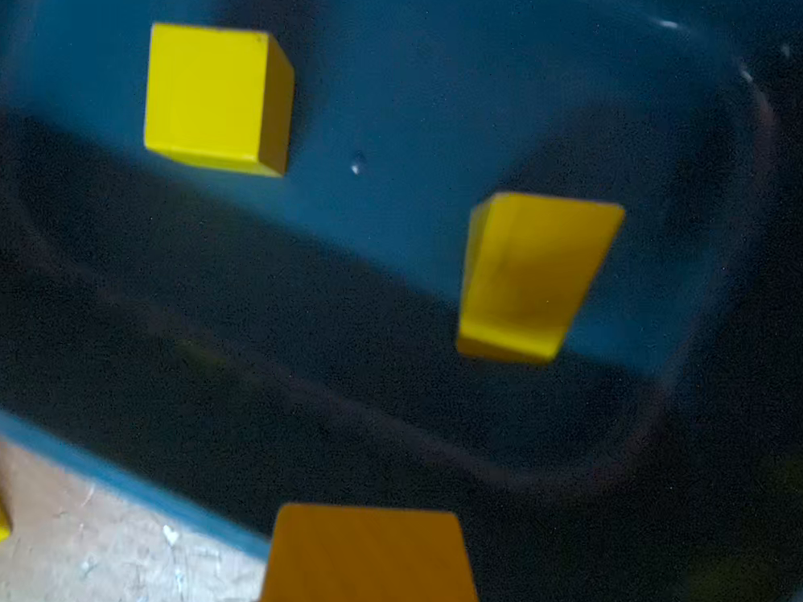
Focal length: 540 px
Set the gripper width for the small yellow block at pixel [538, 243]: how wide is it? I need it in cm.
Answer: 3.1
